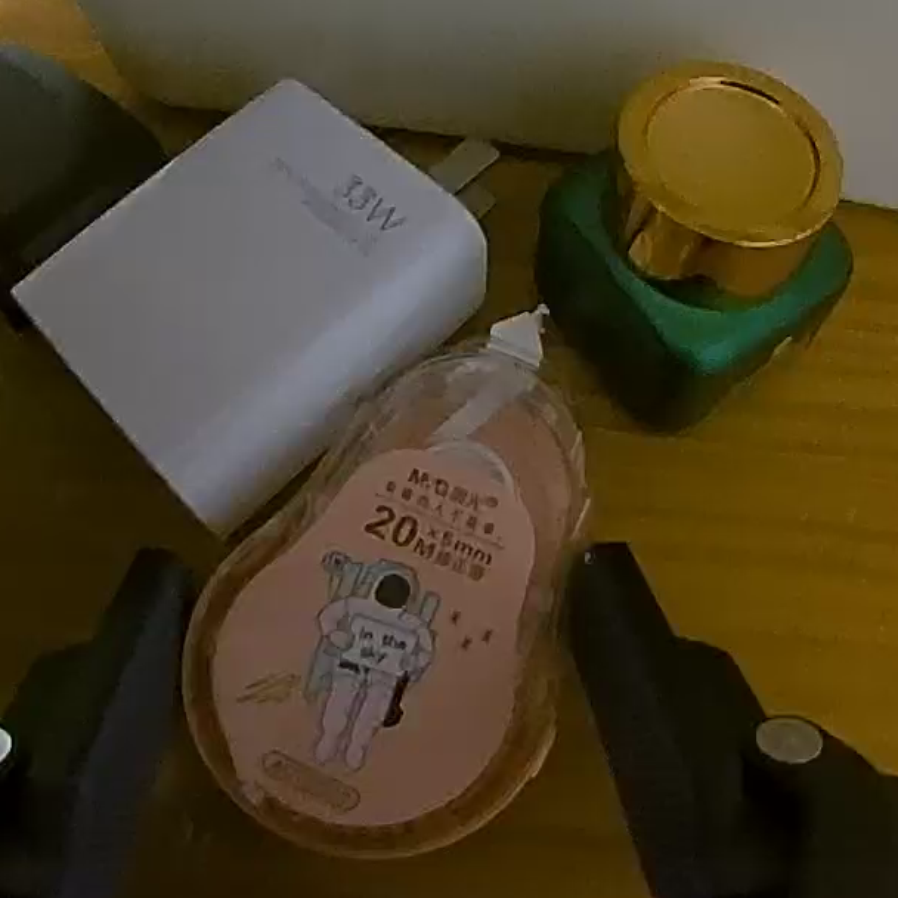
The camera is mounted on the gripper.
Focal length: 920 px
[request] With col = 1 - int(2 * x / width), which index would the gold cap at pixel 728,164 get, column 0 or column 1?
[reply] Column 0.
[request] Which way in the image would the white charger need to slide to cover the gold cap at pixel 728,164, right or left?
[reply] Right.
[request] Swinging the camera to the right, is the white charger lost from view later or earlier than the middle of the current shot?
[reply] Earlier.
